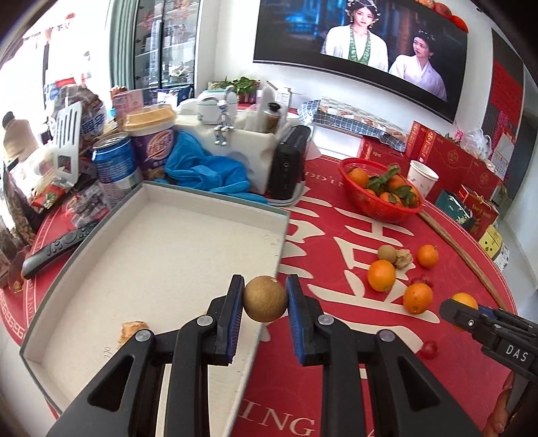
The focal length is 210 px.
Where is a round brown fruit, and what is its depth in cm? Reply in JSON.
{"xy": [265, 303], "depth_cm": 10.0}
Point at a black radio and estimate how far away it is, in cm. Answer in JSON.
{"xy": [289, 161], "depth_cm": 26.7}
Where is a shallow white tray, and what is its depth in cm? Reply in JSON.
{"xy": [168, 252], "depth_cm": 21.6}
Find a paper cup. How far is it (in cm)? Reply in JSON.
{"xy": [422, 176], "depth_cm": 31.8}
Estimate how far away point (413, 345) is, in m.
0.155
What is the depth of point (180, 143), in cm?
27.0
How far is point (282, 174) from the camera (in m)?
0.281
